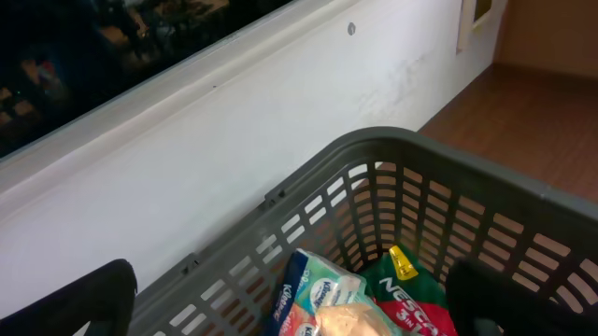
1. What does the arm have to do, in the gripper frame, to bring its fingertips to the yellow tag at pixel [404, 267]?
right by 15.5 centimeters / down by 25.7 centimeters / forward by 26.8 centimeters
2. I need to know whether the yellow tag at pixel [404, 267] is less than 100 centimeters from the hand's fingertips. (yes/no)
yes
